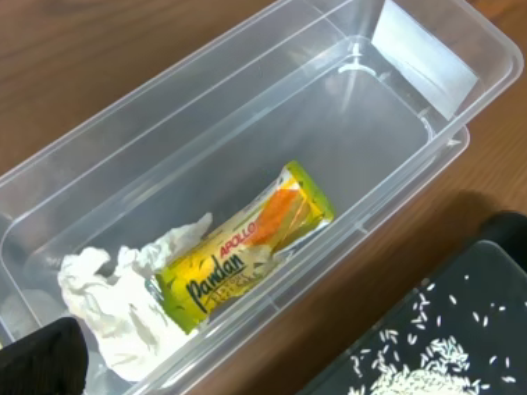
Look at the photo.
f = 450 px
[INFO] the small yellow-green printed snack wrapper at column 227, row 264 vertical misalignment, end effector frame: Down 4 inches
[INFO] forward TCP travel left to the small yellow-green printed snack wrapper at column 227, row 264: 7 inches
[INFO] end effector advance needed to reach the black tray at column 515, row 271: 8 inches
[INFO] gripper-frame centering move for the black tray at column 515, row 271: Right 6 inches, down 5 inches
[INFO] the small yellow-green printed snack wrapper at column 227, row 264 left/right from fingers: Left 2 inches
